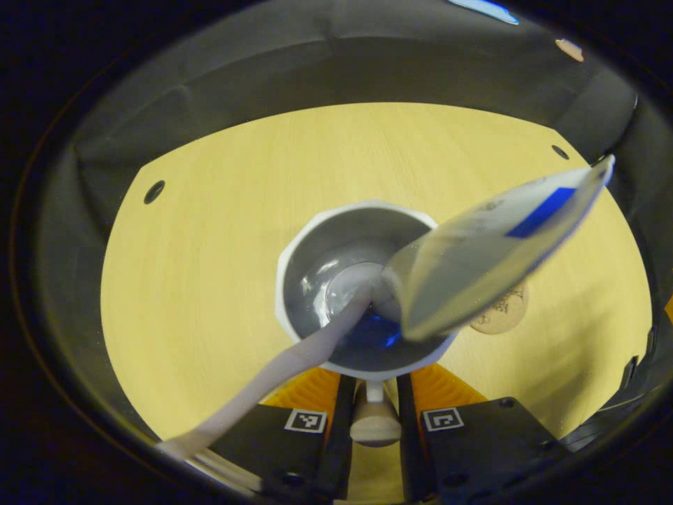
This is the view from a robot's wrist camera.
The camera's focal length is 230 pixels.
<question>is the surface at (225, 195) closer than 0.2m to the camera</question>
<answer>no</answer>
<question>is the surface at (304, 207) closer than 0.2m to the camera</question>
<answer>no</answer>
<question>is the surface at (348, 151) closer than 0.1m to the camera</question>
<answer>no</answer>
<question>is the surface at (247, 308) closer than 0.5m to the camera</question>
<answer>yes</answer>
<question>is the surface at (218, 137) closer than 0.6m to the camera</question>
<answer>yes</answer>
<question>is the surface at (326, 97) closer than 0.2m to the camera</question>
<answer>no</answer>
